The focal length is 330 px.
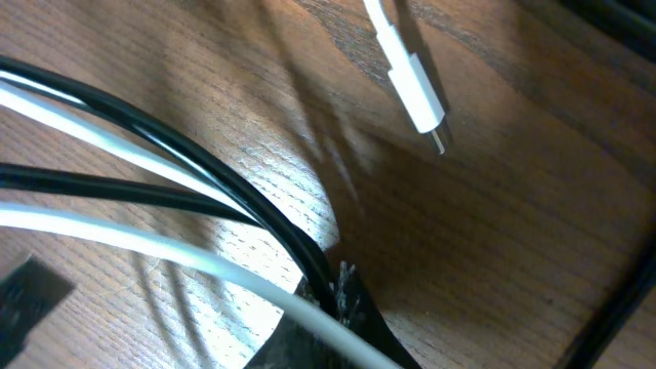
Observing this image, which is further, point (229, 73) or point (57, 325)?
point (57, 325)

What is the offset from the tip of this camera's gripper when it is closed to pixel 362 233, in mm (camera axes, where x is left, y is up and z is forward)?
(-10, 21, -3)

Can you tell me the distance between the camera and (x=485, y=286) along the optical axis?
0.09m

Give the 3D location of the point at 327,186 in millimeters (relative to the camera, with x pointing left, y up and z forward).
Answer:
(-1, -1, 92)

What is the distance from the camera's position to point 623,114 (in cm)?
7.6

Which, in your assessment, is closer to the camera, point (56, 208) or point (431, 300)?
point (431, 300)

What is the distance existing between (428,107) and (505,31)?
0.080ft

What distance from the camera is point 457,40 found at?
3.14 inches

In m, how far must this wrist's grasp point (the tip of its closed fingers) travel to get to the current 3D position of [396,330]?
0.02

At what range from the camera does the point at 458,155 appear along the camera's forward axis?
8.4 centimetres

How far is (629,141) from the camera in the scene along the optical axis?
77mm

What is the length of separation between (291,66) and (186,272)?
71 mm

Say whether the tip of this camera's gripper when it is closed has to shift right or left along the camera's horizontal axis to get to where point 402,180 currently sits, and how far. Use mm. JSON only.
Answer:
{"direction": "right", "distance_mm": 21}

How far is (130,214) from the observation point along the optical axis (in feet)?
0.35

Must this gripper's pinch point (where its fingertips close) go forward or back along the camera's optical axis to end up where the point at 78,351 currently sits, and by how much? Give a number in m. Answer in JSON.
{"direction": "forward", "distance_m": 0.025}

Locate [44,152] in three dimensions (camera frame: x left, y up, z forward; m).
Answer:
(0.092, 0.010, 0.108)

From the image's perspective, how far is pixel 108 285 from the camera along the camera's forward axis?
11.2 cm

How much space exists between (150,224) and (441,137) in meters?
0.09

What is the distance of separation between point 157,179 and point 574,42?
0.12 meters

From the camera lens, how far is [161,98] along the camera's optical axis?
0.319 ft

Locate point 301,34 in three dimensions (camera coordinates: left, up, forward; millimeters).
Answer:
(6, 39, 87)

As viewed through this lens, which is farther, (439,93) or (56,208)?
(56,208)

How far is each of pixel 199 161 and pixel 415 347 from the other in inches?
3.08

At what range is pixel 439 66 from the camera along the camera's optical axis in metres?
0.08

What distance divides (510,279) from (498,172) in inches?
1.12
